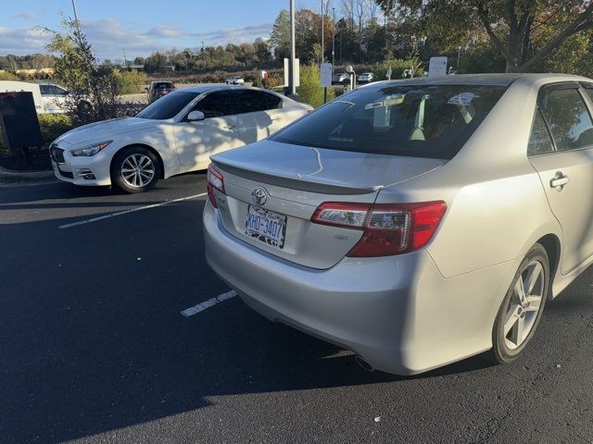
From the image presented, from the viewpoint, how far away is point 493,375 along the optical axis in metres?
2.62

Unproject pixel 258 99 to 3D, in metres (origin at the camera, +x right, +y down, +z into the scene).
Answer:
(-0.69, -2.27, 8.27)

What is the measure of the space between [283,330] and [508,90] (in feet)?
6.94

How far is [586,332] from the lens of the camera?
3.05 m

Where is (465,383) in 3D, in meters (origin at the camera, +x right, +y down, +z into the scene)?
(0.97, 0.93, 2.56)

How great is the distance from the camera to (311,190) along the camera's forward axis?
2.15m

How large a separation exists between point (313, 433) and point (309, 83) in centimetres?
1599

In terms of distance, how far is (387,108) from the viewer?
3.04 metres

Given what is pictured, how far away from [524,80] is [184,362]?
2.77 metres

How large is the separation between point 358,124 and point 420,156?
761 mm

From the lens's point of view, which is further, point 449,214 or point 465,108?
point 465,108

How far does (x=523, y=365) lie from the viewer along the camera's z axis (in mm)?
2709

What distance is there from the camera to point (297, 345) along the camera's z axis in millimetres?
2971

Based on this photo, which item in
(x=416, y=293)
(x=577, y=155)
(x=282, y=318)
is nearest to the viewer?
(x=416, y=293)

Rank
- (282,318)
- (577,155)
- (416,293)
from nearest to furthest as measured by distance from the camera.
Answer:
(416,293) → (282,318) → (577,155)

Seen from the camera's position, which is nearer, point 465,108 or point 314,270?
point 314,270

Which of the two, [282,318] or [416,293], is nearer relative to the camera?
[416,293]

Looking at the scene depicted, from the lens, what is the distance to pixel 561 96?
3033mm

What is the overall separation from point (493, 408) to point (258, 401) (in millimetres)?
1260

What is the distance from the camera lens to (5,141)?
8758mm

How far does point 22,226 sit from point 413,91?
4.94m

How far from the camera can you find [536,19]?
948 centimetres

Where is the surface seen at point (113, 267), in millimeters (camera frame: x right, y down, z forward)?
(-1734, 434, 4246)
